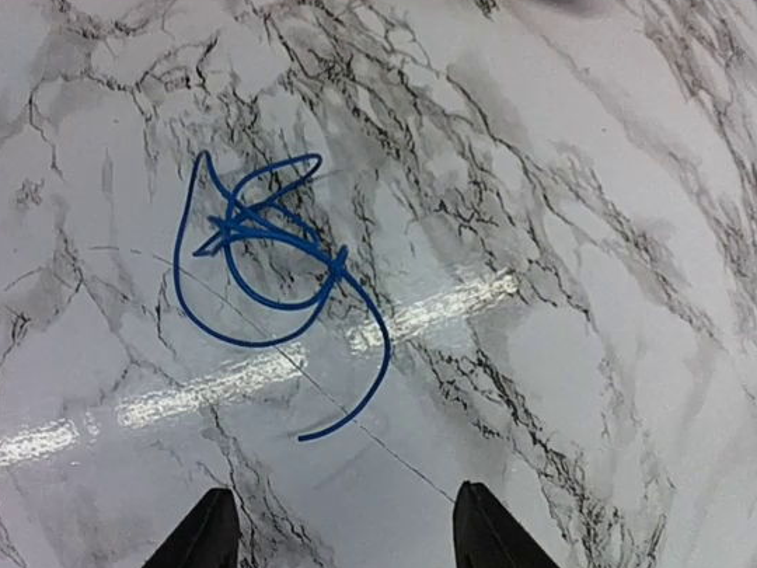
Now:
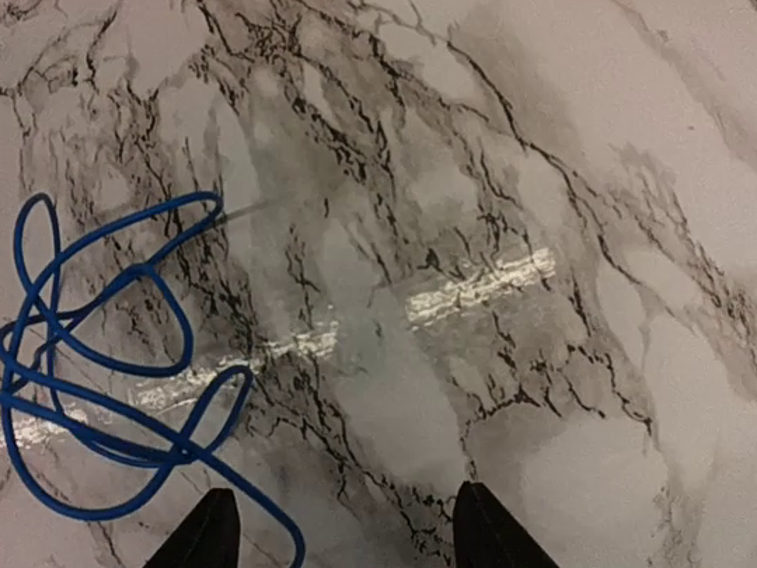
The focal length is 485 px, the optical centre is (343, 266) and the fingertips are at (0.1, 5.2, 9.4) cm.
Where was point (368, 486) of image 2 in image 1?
[409, 350]
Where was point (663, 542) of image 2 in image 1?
[610, 400]
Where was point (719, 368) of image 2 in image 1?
[632, 280]
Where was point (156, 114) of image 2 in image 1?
[257, 112]
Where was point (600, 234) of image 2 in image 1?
[544, 194]
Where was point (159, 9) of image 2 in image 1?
[250, 40]
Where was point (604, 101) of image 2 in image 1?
[546, 113]
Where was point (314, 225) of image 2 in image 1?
[369, 184]
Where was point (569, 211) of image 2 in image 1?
[524, 179]
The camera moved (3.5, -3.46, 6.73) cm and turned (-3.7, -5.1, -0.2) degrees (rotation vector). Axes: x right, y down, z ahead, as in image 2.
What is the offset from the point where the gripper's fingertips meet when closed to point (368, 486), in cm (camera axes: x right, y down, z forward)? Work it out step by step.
Match in image 1: (409, 350)
Lens distortion: too large to triangulate
Estimated depth ≈ 11.3 cm
Right of the camera ≈ 0.6 cm
Down from the camera ≈ 5.5 cm
From the fingertips = (right, down, depth) - fingertips = (0.6, 5.5, 11.3) - (0.1, 5.2, 9.4) = (0.5, 0.3, 1.9) cm
Between the fingers? no
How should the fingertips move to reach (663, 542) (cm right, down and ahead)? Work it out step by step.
Match in image 1: (610, 400)
Lens distortion: too large to triangulate
Estimated depth ≈ 10.4 cm
Right of the camera ≈ 9.4 cm
Down from the camera ≈ 8.1 cm
From the fingertips = (right, down, depth) - fingertips = (9.4, 8.1, 10.4) - (0.1, 5.2, 9.4) = (9.3, 2.9, 1.0) cm
Between the fingers? no
